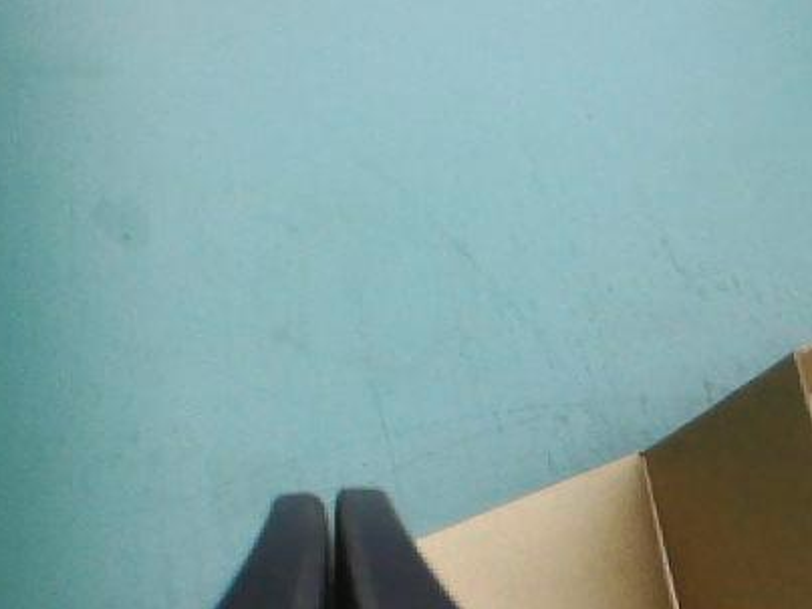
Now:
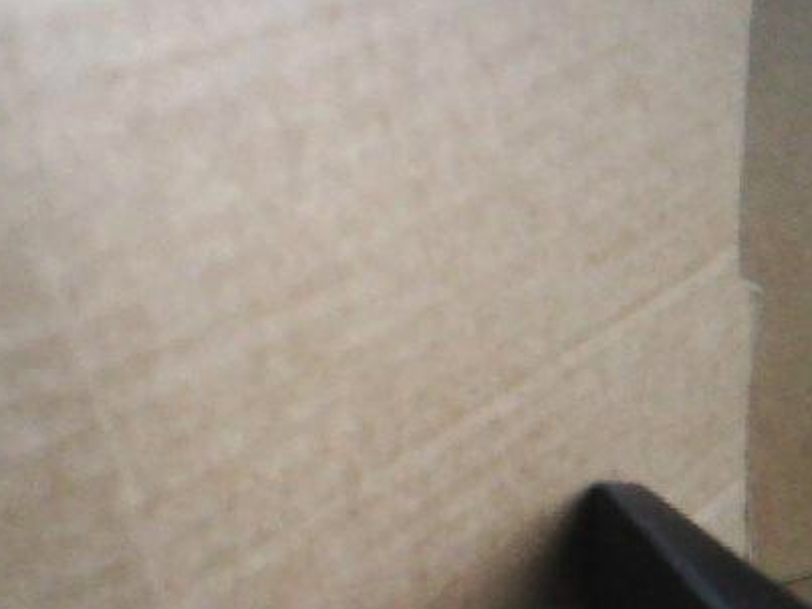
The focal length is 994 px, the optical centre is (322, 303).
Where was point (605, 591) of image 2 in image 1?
on the gripper
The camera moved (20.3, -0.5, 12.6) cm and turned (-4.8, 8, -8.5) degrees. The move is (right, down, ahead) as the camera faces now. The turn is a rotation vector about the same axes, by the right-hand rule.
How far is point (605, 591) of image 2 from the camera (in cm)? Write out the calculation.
Same point in image 1: it moves with the camera, so can't triangulate
Depth ≈ 11.2 cm
